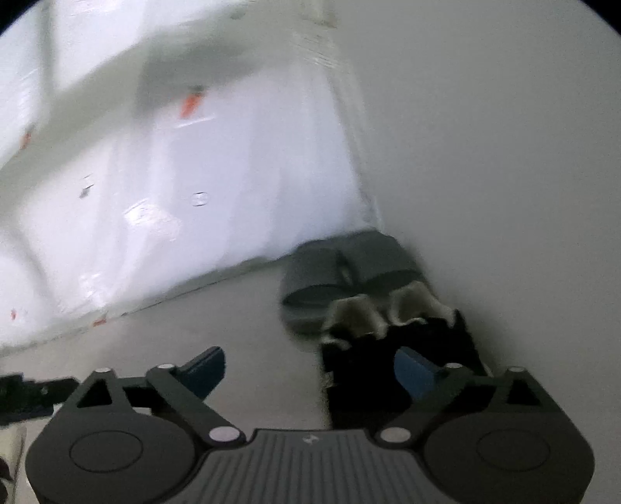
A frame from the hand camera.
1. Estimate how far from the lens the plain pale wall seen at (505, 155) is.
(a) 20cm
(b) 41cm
a
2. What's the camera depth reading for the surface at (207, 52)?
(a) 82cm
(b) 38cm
b
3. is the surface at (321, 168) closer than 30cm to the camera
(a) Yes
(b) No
b
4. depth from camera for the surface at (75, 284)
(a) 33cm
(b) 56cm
b
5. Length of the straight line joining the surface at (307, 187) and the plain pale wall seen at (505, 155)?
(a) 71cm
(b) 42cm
b
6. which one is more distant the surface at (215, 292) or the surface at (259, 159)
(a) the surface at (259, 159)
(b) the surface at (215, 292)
b
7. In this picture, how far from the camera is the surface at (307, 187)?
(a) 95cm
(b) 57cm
b
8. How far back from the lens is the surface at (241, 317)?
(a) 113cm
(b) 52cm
b
